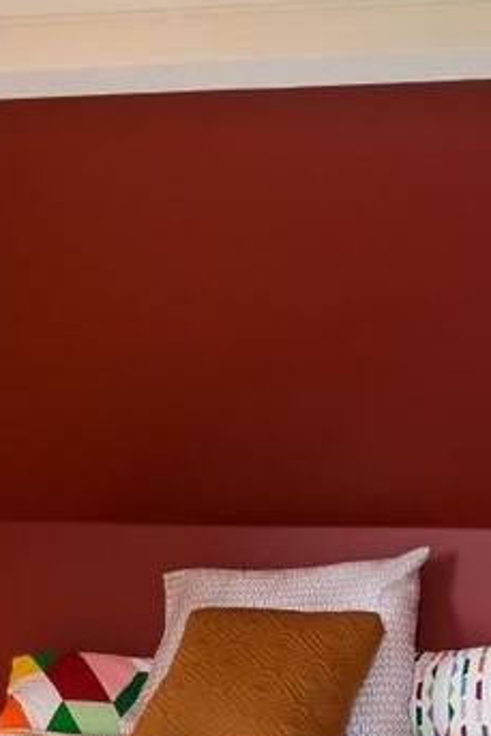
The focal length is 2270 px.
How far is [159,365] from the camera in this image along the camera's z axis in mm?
5782

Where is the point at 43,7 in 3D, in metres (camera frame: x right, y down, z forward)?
(-0.41, -0.74, 4.76)

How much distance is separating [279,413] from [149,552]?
26.8 inches

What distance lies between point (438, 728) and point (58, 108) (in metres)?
1.75

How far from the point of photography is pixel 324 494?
19.5ft

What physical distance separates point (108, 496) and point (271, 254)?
1.09m

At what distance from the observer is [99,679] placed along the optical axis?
596 cm

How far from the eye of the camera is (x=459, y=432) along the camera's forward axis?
18.4 ft

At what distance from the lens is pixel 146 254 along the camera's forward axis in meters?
5.51

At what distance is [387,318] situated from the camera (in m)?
5.47

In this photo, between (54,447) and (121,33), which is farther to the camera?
(54,447)

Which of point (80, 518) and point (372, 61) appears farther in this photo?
point (80, 518)

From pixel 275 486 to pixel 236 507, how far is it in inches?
6.5

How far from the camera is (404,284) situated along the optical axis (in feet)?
17.6

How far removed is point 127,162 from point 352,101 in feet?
1.94

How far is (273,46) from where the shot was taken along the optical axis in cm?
460

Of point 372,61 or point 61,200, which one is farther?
point 61,200

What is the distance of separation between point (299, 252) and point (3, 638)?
64.9 inches

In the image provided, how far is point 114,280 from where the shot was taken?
5601 millimetres

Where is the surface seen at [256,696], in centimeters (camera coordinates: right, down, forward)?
(2, 78, 535)

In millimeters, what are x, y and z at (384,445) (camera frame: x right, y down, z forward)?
(353, 195, 5739)
